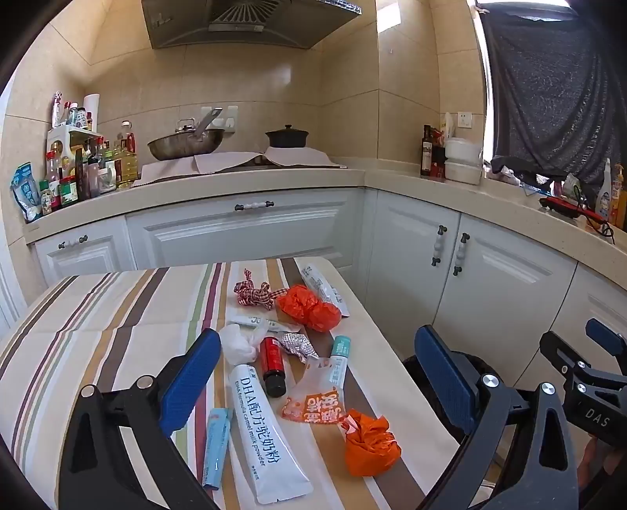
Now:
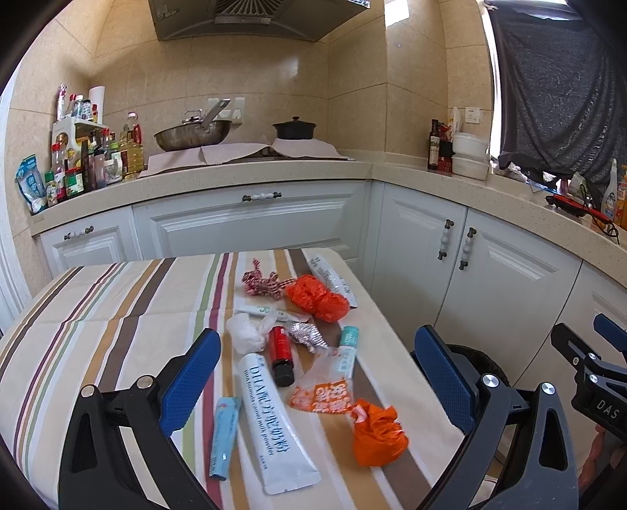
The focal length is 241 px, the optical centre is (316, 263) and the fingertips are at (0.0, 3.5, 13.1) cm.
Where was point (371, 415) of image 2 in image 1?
[362, 425]
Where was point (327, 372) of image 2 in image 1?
[318, 382]
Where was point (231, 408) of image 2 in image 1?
[223, 419]
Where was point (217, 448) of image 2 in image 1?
[210, 459]
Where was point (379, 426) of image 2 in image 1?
[371, 436]
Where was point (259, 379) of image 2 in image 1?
[250, 391]
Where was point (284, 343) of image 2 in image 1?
[275, 353]
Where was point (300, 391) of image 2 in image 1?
[291, 401]
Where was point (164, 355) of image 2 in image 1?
[160, 361]
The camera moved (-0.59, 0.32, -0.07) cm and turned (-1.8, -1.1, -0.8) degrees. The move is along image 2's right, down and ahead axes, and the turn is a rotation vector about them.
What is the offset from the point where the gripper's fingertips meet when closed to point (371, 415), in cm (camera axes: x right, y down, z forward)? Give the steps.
In image 1: (362, 425)
Lens distortion: too large to triangulate
Estimated depth ~ 15.7 cm
Right of the camera ~ 4.2 cm
Down from the camera ~ 11.8 cm
Offset = (right, down, depth) - fingertips = (4.2, 11.8, 15.7) - (0.0, 3.5, 13.1) = (4.2, 8.3, 2.6) cm
If I closed now, would that point be between the fingertips? no
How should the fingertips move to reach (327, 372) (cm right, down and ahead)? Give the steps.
In image 1: (318, 382)
Lens distortion: small
With the camera's turn undone = (318, 382) rotated by (1.8, 1.1, 0.8) degrees = (321, 373)
Parallax in x = 321 - 327 = -6 px, too small to triangulate
Estimated depth ~ 21.4 cm
Right of the camera ~ 1.0 cm
Down from the camera ~ 10.4 cm
Offset = (right, down, depth) - fingertips = (1.0, 10.4, 21.4) - (0.0, 3.5, 13.1) = (1.0, 6.9, 8.3) cm
If I closed now, would that point be between the fingertips? no
